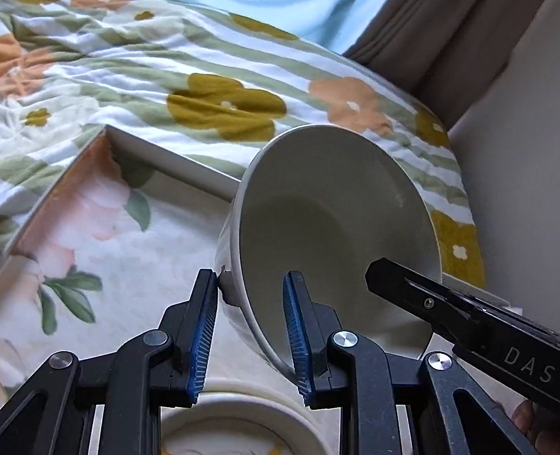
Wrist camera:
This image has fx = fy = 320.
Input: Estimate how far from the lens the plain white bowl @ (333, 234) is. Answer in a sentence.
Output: The plain white bowl @ (333, 234) appears at a camera distance of 159 millimetres.
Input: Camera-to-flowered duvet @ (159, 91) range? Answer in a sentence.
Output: From the lens, the flowered duvet @ (159, 91) is about 647 millimetres away.
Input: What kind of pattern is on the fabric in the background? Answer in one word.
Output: Floral
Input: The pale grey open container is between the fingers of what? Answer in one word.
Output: Gripper
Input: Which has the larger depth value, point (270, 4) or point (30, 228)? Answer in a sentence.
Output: Of point (270, 4) and point (30, 228), the one sitting further away is point (270, 4).
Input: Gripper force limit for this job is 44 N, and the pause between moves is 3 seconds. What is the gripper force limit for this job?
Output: The gripper force limit is 44 N.
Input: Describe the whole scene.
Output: A black gripper is around a plain, pale grey, open container that is tilted toward the camera. Behind it is a pale surface with pink flowers and green leaves, and beyond that is fabric with yellow and orange flowers and green stripes. Part of a round, cream-coloured item shows at the bottom edge.
